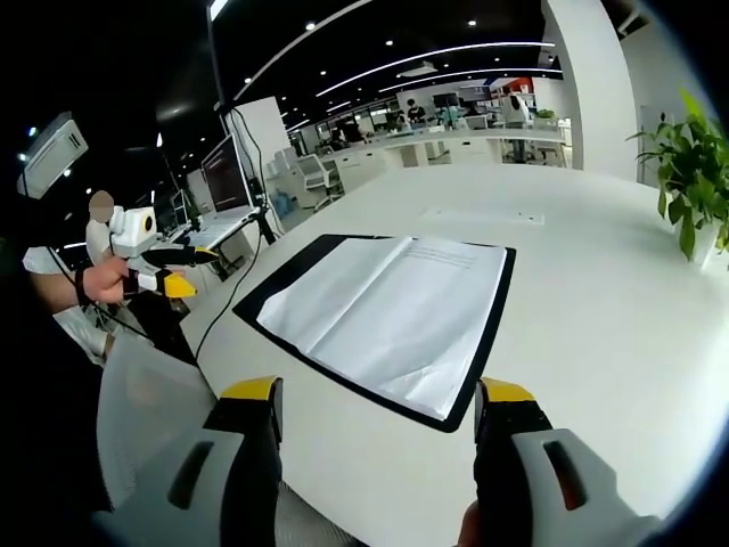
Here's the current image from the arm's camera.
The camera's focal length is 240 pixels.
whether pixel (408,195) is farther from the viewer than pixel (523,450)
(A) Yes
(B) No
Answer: A
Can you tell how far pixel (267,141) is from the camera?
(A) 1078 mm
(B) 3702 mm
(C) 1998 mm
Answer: B
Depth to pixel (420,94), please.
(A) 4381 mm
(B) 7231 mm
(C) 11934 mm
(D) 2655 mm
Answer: A
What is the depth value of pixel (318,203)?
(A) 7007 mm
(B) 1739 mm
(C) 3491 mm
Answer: C
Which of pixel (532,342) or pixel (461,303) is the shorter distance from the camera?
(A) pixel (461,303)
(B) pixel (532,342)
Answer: B
